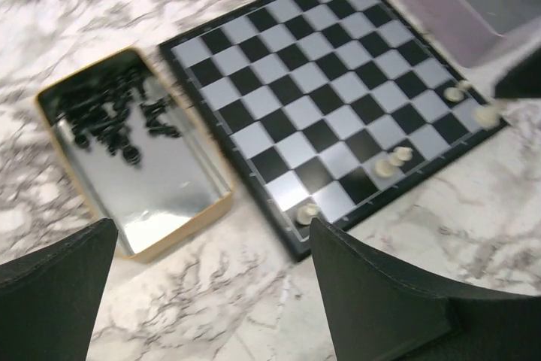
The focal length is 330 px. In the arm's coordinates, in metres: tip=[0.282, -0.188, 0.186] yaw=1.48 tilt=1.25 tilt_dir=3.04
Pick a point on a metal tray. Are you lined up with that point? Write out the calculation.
Metal tray: at (164, 195)
Spot straight below the gripper: (214, 271)
Error right in the picture ≈ -0.051 m
Error up in the picture ≈ 0.074 m
Picture right, in the arm's axes = (cos(yaw), sin(yaw)) = (cos(1.48), sin(1.48)) = (0.091, 0.996)
Picture up, in the arm's axes = (-sin(yaw), cos(yaw)) = (-0.996, 0.091)
Move = error right * picture right + error up * picture up = -0.051 * (0.091, 0.996) + 0.074 * (-0.996, 0.091) = (-0.078, -0.044) m
Goal = tip + move = (0.282, -0.188) + (-0.078, -0.044) = (0.204, -0.232) m
Distance to move = sqrt((-0.078)^2 + (-0.044)^2) = 0.090 m
Lined up (within 0.02 m)? 0.090 >= 0.02, so no
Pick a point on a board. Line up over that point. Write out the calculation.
Board: at (314, 78)
Spot straight below the gripper: (214, 271)
Error right in the picture ≈ 0.109 m
Error up in the picture ≈ 0.204 m
Picture right, in the arm's axes = (cos(yaw), sin(yaw)) = (cos(1.48), sin(1.48)) = (0.091, 0.996)
Picture up, in the arm's axes = (-sin(yaw), cos(yaw)) = (-0.996, 0.091)
Move = error right * picture right + error up * picture up = 0.109 * (0.091, 0.996) + 0.204 * (-0.996, 0.091) = (-0.193, 0.127) m
Goal = tip + move = (0.282, -0.188) + (-0.193, 0.127) = (0.089, -0.061) m
Distance to move = sqrt((-0.193)^2 + 0.127^2) = 0.231 m
Lined up already (within 0.02 m)? 0.231 >= 0.02, so no
